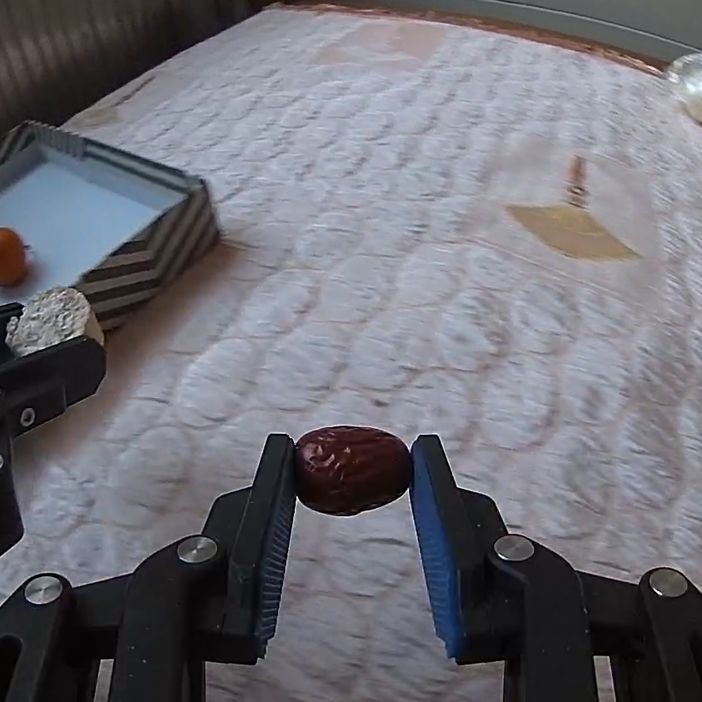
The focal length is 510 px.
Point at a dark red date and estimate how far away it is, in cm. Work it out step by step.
Position in the image: (350, 468)
Endpoints: (353, 426), (353, 514)
Apparent size = 514 − 426 = 88 px
Physical size ≈ 2.0 cm
Depth = focal length × physical size / apparent size = 510 × 2.0 / 88 = 11.6 cm
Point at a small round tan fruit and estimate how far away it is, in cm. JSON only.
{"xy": [3, 258], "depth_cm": 22.7}
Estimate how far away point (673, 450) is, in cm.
16.3
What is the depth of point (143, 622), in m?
0.06
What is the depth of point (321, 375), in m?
0.20
